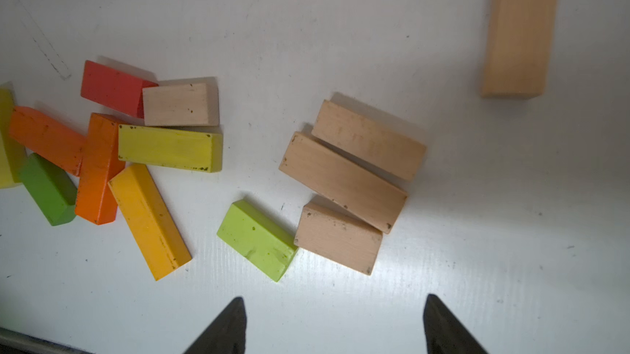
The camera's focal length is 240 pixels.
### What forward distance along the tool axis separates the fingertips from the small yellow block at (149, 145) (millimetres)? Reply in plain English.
Close to 128 mm.

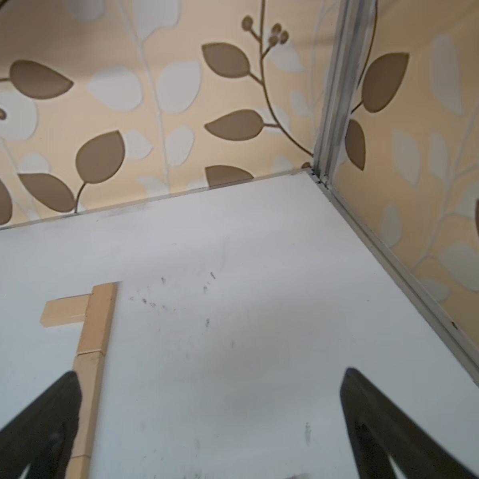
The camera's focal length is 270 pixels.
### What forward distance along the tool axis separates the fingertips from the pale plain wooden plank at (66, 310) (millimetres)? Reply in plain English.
Close to 213 mm.

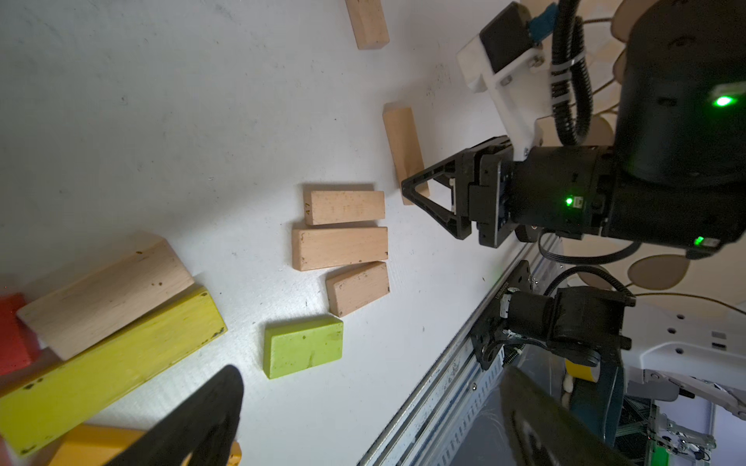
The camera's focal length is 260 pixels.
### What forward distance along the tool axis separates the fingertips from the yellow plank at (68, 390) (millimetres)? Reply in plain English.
Close to 16 mm.

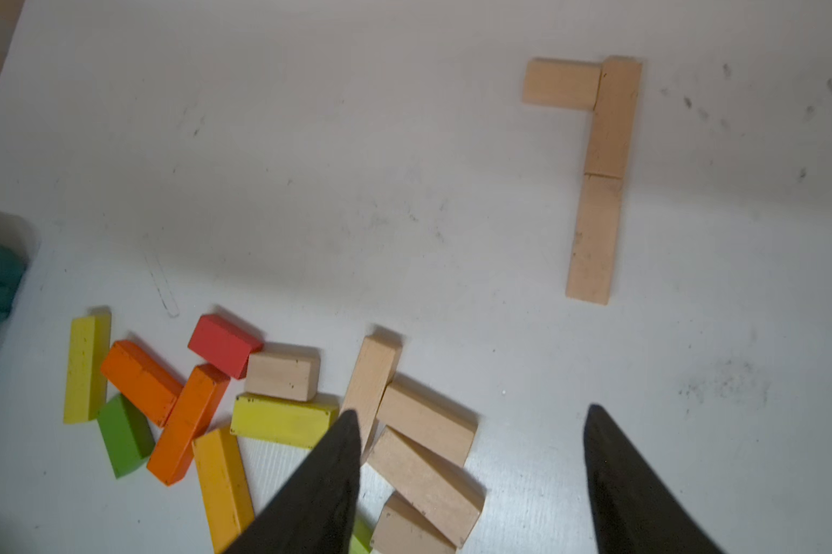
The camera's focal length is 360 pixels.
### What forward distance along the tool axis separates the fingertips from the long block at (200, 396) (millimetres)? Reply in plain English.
Close to 155 mm.

